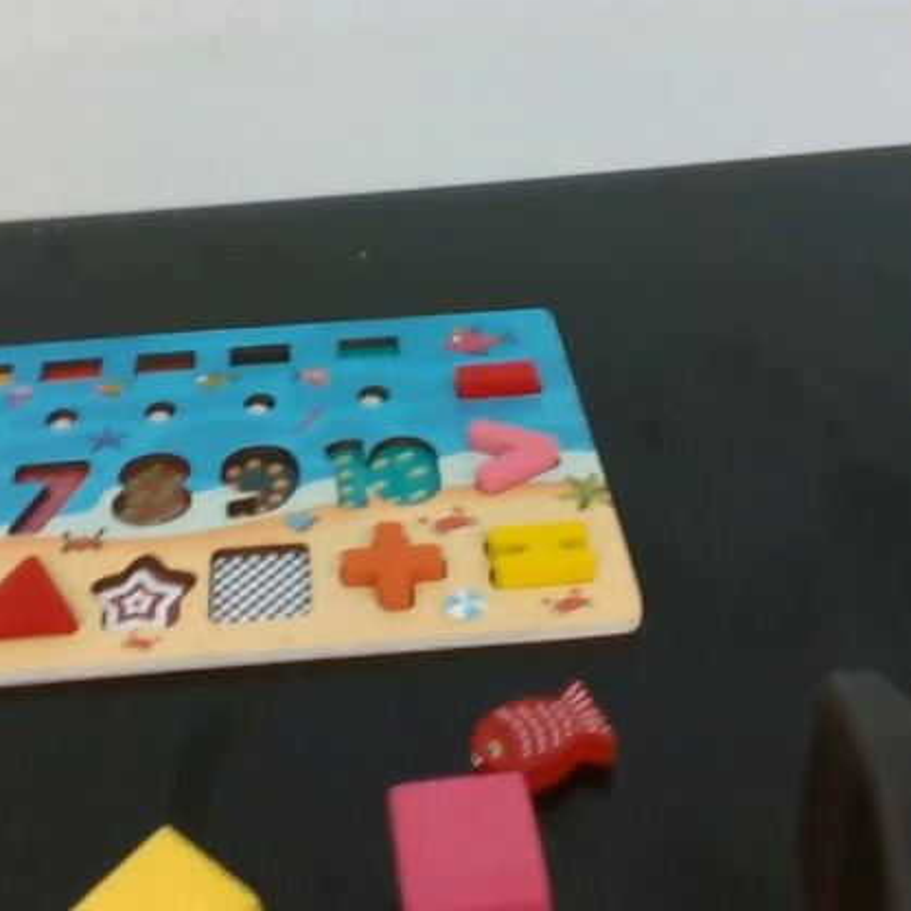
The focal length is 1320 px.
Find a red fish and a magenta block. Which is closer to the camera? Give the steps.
Red fish: pixel (542, 734), depth ~ 39.2 cm
Magenta block: pixel (469, 842), depth ~ 33.4 cm
Compare the depths: 33.4 < 39.2
Answer: magenta block
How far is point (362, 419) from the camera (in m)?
0.532
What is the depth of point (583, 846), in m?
0.379
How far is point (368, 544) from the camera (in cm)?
47.6
